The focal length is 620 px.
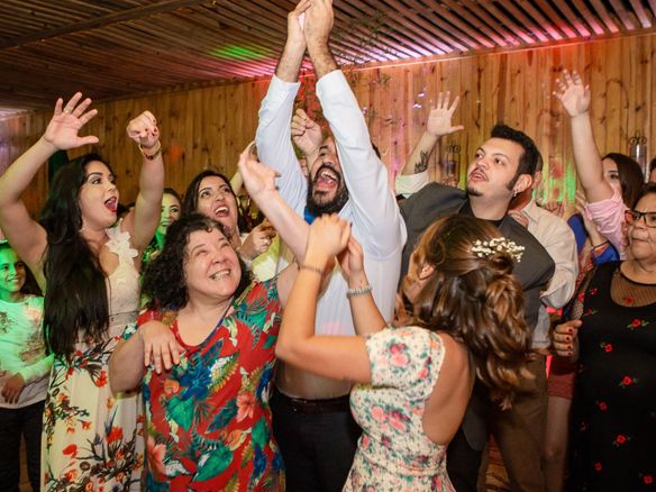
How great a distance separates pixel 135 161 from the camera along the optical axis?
815 centimetres

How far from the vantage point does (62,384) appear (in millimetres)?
2292

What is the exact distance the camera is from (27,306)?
319cm

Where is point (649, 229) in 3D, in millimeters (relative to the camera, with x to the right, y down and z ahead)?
(1194, -61, 2319)

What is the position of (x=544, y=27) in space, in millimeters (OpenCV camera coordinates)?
(1773, -1792, 5112)

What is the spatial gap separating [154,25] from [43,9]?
0.85m

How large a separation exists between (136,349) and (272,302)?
43cm

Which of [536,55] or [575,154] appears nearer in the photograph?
[575,154]

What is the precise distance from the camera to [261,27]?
533cm

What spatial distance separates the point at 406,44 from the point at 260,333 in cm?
453

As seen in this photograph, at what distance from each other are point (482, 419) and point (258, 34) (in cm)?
424

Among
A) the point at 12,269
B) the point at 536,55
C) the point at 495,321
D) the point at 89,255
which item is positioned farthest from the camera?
the point at 536,55

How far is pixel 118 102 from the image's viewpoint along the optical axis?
820 centimetres

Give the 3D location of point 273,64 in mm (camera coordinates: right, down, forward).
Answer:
(-577, -1921, 6579)

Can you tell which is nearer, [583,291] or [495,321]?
[495,321]

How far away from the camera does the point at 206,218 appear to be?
2.04m

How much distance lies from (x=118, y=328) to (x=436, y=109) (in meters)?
1.81

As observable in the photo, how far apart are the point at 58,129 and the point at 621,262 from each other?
2.25m

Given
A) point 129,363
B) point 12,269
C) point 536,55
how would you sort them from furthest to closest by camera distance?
point 536,55
point 12,269
point 129,363

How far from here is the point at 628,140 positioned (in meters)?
5.34

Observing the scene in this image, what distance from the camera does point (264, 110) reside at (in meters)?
2.20

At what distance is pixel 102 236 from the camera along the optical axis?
262 cm

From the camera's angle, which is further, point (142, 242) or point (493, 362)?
point (142, 242)
